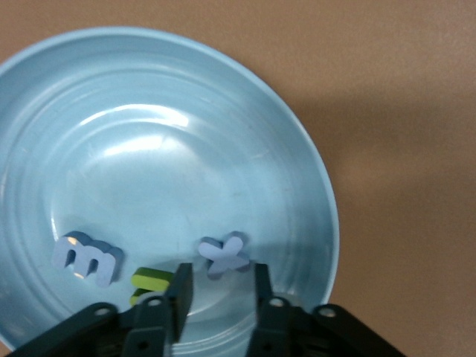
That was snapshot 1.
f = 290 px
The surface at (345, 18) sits 0.137 meters from the camera.
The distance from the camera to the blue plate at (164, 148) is 0.152 meters.
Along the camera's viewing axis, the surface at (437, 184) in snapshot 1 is 0.151 meters out.
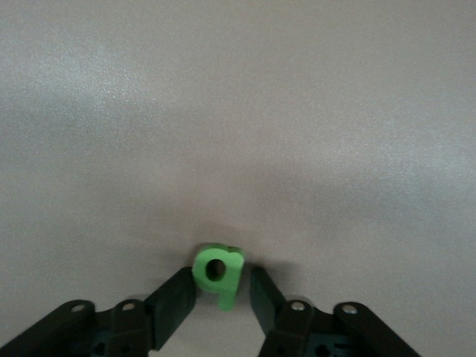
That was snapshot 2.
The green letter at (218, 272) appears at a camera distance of 0.151 meters.
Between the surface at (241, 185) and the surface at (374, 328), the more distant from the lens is the surface at (241, 185).
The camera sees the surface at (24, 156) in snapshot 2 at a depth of 0.142 meters.
